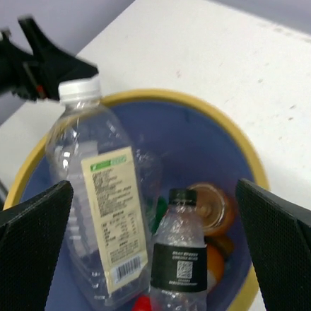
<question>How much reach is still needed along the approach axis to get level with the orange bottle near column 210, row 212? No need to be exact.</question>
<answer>~7 cm</answer>
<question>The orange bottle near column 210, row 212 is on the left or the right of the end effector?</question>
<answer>right</answer>
